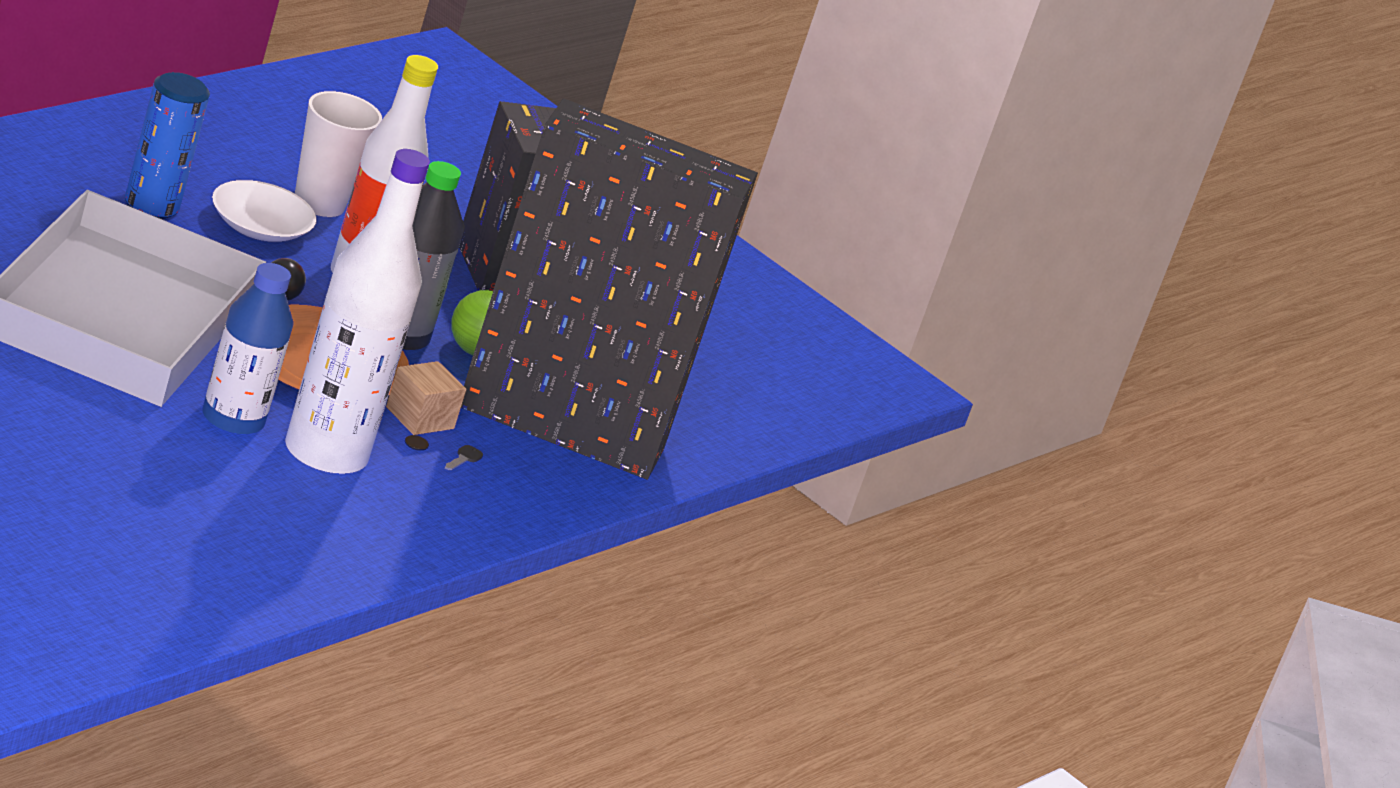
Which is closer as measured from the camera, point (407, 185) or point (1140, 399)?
point (407, 185)

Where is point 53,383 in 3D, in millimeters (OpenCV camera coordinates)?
(-566, -9, 3690)

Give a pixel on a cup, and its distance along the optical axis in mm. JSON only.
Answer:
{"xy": [333, 149], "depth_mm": 4039}

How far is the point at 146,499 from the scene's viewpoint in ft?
11.74

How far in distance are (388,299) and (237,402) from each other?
182mm

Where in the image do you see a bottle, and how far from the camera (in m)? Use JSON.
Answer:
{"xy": [361, 331], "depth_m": 3.626}

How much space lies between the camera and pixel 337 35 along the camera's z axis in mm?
6497

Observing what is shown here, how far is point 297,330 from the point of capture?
3.88m

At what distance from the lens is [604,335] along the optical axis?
3.79 m

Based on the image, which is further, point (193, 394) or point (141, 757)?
point (141, 757)

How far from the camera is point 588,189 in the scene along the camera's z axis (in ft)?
12.23

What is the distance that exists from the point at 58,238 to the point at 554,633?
151.6 centimetres

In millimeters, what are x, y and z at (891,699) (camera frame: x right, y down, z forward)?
(243, 388, 5362)

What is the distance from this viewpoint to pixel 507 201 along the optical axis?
399.3 cm

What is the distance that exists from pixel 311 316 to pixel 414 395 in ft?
0.55

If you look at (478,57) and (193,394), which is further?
(478,57)

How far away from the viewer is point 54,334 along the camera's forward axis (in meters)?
3.71

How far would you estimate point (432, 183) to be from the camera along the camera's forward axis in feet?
12.63

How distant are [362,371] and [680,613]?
1787 mm
